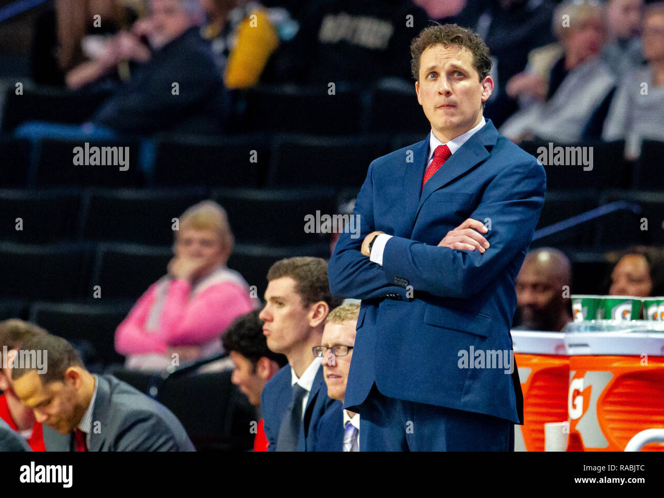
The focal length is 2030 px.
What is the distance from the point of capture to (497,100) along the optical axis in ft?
30.9

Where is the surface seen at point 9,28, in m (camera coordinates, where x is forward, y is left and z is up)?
(13.07, 2.08, 1.42)

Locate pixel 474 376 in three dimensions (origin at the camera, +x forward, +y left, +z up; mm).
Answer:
(3590, -252, -225)

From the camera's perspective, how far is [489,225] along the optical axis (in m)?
3.75

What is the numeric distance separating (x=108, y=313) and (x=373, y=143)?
1478 millimetres

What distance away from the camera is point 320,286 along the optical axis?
5.32m

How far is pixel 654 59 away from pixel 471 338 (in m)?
5.05

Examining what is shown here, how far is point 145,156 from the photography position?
10.2m

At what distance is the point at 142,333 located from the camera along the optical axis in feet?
26.4

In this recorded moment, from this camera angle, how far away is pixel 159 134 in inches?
405

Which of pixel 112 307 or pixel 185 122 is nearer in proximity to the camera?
pixel 112 307

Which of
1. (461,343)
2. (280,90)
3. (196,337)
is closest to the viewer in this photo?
(461,343)

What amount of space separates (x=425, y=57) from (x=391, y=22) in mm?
6060

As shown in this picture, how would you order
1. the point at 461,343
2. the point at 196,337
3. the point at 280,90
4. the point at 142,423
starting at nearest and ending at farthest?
the point at 461,343 < the point at 142,423 < the point at 196,337 < the point at 280,90

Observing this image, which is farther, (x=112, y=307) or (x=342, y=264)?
(x=112, y=307)

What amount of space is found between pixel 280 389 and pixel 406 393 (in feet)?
5.82

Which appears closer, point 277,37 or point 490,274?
point 490,274

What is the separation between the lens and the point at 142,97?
10242mm

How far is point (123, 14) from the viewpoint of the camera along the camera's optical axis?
11266 mm

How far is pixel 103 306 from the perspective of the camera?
8.61 m

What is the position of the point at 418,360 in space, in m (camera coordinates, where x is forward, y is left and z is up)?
(3.64, -0.16, -0.20)

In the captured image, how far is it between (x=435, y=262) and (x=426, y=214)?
0.22 metres

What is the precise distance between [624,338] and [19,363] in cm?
200
